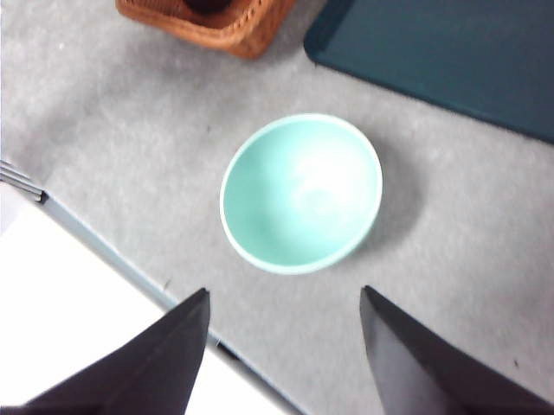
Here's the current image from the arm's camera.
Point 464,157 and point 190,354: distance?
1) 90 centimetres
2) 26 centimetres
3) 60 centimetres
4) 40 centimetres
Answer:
2) 26 centimetres
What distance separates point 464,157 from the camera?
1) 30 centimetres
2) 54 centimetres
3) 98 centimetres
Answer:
1) 30 centimetres
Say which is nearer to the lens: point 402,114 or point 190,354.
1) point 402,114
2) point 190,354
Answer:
2) point 190,354
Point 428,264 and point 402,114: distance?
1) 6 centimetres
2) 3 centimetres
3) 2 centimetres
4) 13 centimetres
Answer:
4) 13 centimetres
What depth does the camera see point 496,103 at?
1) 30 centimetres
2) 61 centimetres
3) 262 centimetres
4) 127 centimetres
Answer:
1) 30 centimetres
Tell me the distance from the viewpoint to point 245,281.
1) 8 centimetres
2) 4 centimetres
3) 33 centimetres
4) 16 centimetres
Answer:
3) 33 centimetres
